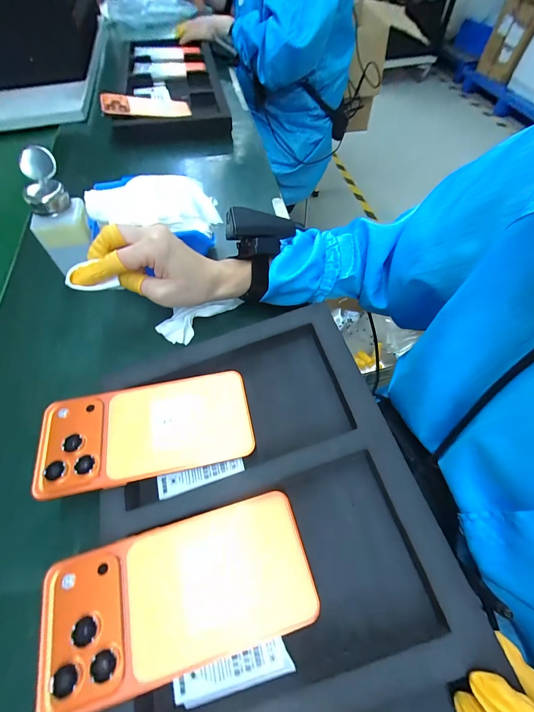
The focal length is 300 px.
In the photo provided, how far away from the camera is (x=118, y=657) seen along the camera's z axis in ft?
0.57

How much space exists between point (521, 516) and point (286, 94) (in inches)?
39.18

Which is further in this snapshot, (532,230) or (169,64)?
(169,64)

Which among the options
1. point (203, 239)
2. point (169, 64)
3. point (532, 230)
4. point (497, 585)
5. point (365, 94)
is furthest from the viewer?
point (365, 94)

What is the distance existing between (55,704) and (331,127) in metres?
1.19

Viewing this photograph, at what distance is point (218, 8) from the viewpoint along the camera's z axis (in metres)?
0.74

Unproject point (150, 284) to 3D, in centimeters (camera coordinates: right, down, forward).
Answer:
(-10.9, -6.7, 27.8)

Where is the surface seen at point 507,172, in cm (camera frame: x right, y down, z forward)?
(16.3, -12.4, 20.1)

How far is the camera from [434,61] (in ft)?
5.88

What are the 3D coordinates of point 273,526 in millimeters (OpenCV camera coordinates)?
(4, 119, 207)

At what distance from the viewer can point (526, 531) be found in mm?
181

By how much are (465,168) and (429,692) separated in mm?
353

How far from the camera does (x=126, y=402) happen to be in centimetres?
24.9

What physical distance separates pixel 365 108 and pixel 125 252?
1169 millimetres

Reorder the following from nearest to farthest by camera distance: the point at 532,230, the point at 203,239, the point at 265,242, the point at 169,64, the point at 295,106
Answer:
1. the point at 532,230
2. the point at 265,242
3. the point at 203,239
4. the point at 169,64
5. the point at 295,106

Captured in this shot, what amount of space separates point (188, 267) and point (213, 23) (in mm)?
762

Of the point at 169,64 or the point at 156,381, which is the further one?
the point at 169,64

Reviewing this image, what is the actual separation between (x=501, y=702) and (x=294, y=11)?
983 mm

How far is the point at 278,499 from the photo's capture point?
215 mm

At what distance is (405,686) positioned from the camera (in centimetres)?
15.4

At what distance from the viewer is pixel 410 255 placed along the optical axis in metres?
0.27

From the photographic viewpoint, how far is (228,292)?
31.2cm
